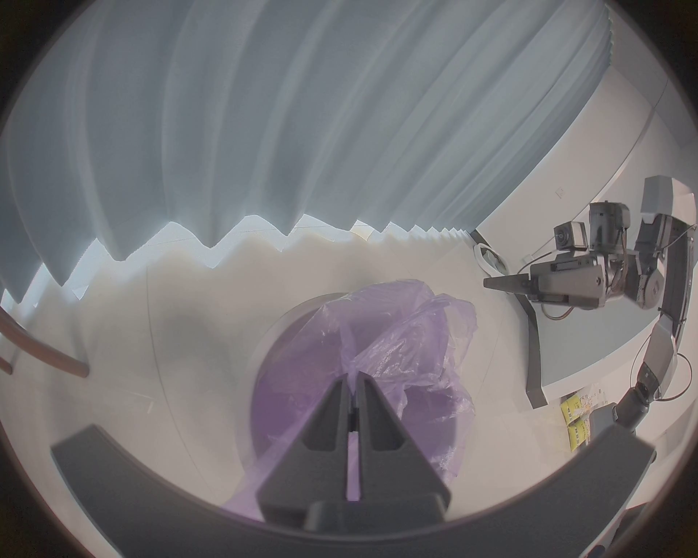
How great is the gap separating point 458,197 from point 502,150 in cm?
34.2

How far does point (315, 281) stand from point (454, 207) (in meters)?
0.921

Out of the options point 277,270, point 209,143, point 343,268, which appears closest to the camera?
point 209,143

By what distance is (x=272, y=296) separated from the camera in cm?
41.4

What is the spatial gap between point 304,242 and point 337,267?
129 millimetres

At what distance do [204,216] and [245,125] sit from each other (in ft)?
0.648

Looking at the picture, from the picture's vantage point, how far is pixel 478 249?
140.2 cm

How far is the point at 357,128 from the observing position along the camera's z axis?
399mm

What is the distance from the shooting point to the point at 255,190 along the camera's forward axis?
16.30 inches

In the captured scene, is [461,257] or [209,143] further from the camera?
[461,257]

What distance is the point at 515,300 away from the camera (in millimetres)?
1351

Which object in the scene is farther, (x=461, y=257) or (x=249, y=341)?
(x=461, y=257)

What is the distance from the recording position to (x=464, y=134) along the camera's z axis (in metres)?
0.491

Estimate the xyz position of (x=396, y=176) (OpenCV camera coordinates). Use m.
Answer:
(0.158, -0.347, 0.578)

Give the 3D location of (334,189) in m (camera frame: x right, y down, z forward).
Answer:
(-0.045, -0.273, 0.537)

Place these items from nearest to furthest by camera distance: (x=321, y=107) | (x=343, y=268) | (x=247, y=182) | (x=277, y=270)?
1. (x=321, y=107)
2. (x=247, y=182)
3. (x=277, y=270)
4. (x=343, y=268)

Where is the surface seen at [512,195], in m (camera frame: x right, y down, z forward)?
(1.524, -0.778, 1.316)

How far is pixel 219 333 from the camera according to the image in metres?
0.310

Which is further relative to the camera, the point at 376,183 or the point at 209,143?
the point at 376,183

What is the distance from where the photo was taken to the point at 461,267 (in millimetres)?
1084

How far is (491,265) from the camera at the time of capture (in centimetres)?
131.6

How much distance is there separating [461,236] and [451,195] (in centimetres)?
83.1

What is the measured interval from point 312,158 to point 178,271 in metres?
0.392
